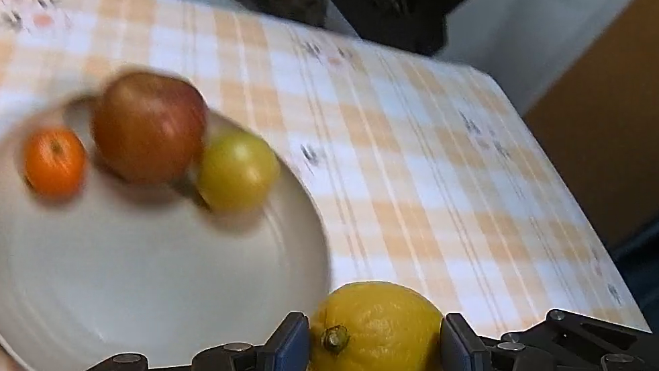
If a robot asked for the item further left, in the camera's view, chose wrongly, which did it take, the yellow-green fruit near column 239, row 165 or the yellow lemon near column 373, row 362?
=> The yellow lemon
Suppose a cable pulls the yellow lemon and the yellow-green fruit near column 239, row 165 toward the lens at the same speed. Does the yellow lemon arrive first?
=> Yes
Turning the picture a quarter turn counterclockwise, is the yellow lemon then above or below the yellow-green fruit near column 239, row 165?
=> Above
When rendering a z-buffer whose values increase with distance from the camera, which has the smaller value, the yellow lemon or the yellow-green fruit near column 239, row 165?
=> The yellow lemon
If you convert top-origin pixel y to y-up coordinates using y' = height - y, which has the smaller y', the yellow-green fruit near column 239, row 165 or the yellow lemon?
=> The yellow lemon
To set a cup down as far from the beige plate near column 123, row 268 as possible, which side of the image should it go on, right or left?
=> Right
